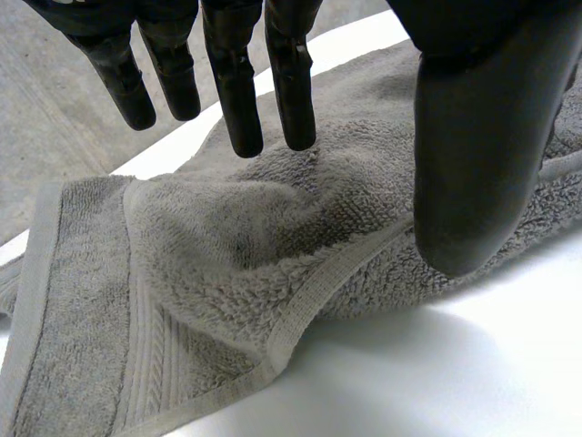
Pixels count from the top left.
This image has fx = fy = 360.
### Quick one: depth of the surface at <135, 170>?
approximately 56.5 cm

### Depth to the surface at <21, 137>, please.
approximately 52.9 cm

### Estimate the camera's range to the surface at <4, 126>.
approximately 51.5 cm

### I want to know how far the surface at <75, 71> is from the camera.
approximately 56.7 cm

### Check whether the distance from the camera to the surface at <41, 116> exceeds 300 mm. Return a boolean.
true

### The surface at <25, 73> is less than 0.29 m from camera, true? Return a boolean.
false

